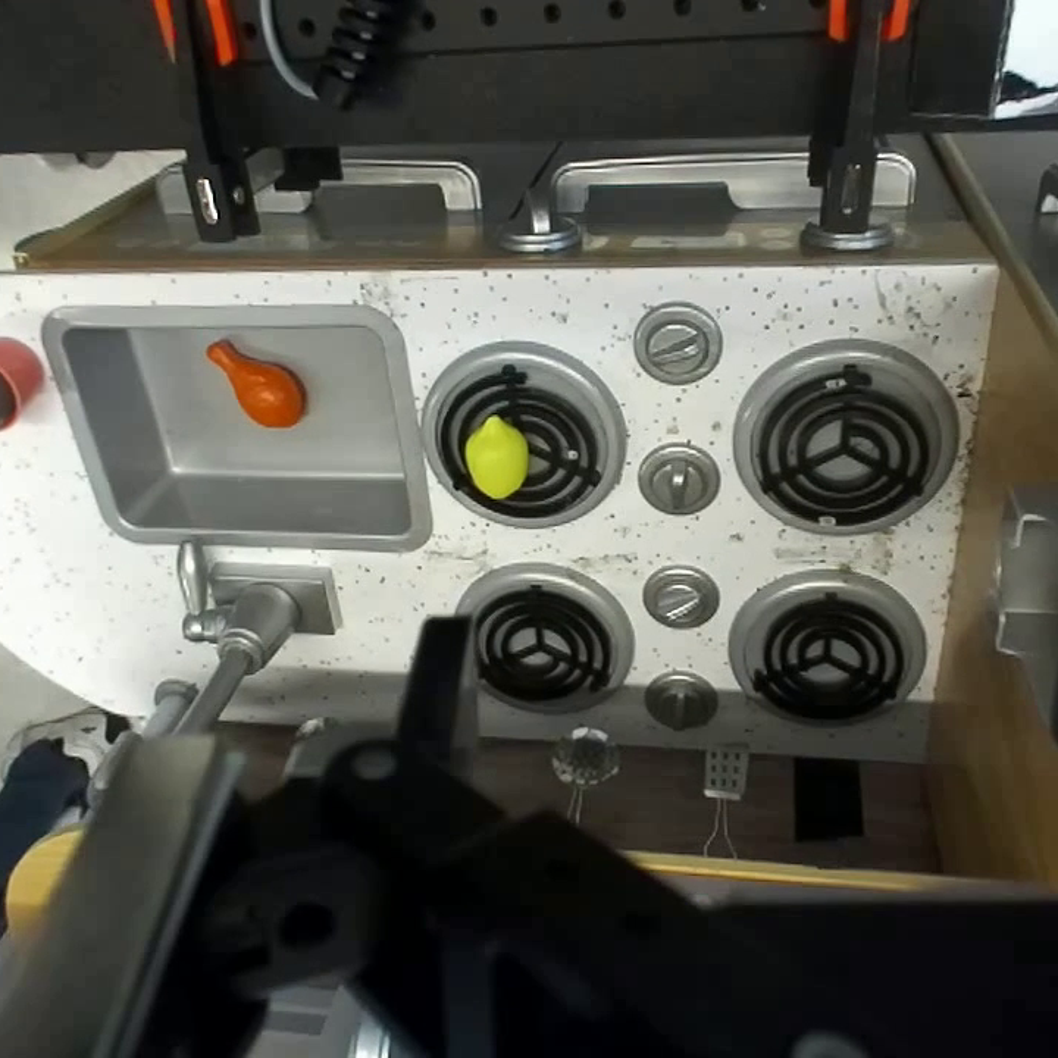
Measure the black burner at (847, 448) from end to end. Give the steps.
Real size: about 10.0 cm
Edge pixels: (761, 485), (917, 420)
Apparent size = sqrt((917 - 761)^2 + (485 - 420)^2) = 169 px
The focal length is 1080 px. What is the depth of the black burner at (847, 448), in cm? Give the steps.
Depth = focal length * real size / apparent size = 1080 * 10.0 / 169 = 63.9 cm
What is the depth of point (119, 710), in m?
0.889
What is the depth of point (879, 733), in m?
0.763
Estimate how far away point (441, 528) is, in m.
0.740
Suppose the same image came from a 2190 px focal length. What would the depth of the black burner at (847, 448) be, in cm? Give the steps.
Depth = focal length * real size / apparent size = 2190 * 10.0 / 169 = 129.6 cm
